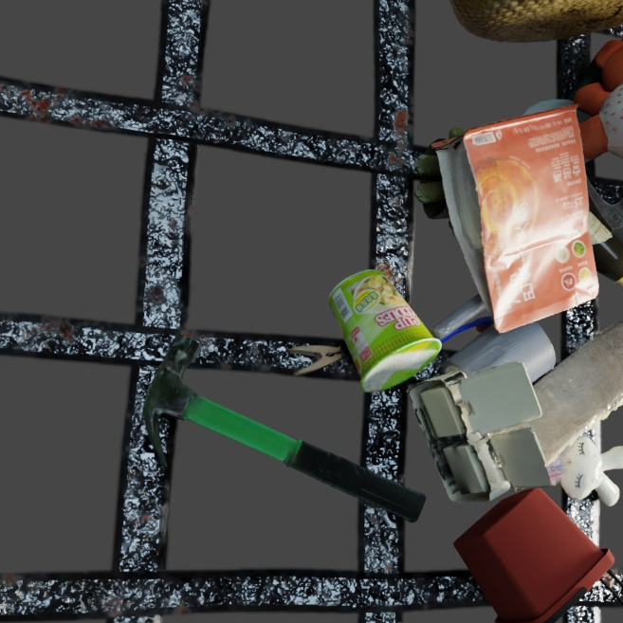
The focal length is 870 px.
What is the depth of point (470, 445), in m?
0.897
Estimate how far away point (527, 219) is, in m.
0.925
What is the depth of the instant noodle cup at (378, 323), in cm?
94.2
